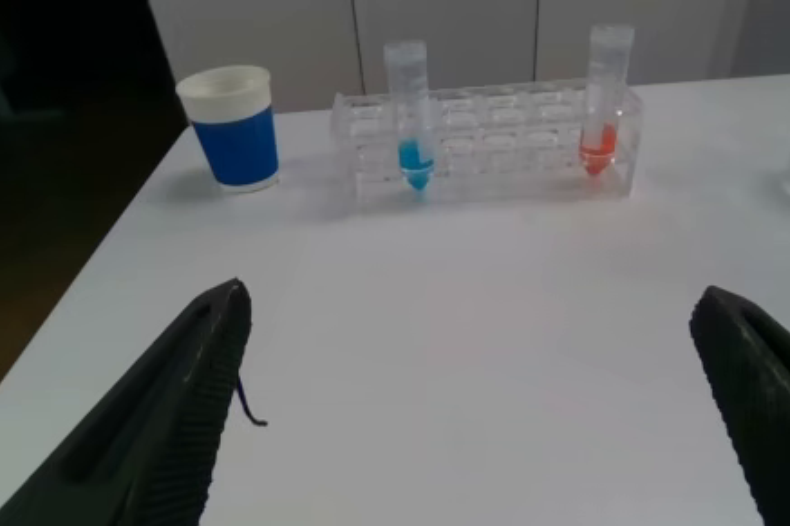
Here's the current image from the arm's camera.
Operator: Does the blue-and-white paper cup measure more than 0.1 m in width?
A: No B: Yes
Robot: A
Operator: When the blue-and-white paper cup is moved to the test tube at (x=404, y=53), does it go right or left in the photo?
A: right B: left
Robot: A
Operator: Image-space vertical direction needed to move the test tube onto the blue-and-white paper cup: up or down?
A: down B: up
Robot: A
